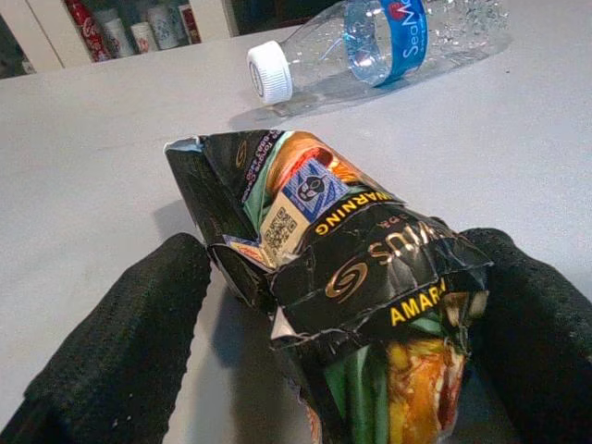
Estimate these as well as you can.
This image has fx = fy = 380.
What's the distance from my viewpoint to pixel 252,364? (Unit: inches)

Seen from the camera, pixel 252,364 lies at a depth of 4.0 in.

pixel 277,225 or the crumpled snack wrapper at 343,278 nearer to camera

Of pixel 277,225 and the crumpled snack wrapper at 343,278, the camera is closer to the crumpled snack wrapper at 343,278.

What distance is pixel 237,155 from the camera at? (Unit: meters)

Pixel 237,155 has a depth from the camera of 0.118 m.

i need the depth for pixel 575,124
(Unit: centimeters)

Pixel 575,124 has a depth from the camera of 16.4 cm.

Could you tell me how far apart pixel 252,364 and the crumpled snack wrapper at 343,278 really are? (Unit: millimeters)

The distance separating pixel 252,364 and the crumpled snack wrapper at 343,278 is roughly 46 mm.

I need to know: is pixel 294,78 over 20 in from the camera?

no

